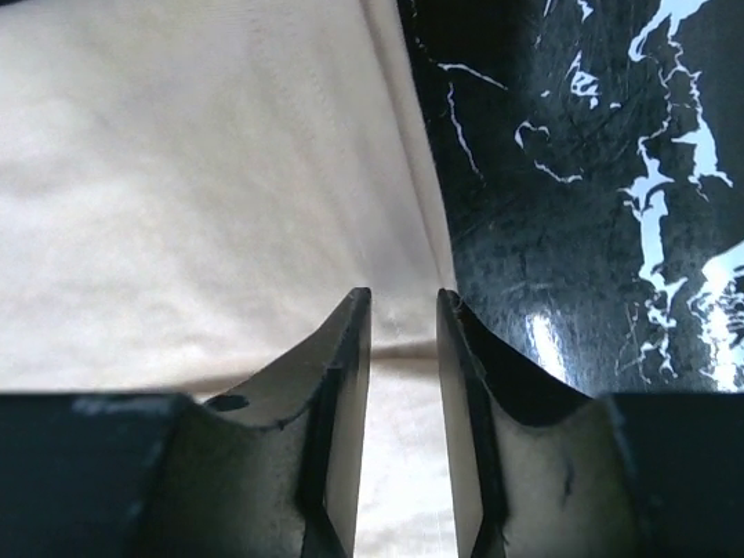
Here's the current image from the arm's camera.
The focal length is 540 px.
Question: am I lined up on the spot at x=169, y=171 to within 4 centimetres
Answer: nope

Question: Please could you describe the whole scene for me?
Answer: A dark two-fingered gripper points over a beige piece of fabric that has a fold or layered edge across it. The fabric lies on a glossy black surface with white, marble-like veins. Bright light reflects off the surface on the right.

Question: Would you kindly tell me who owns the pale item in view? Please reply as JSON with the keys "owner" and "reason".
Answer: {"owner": null, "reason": "The photo does not show who owns the item."}

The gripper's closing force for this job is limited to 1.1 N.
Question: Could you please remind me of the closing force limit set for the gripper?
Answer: It is 1.1 N.

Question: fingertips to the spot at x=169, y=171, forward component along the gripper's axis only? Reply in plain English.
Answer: 2.1 centimetres ahead.

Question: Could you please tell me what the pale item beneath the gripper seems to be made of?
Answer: It seems to be made of soft fabric.

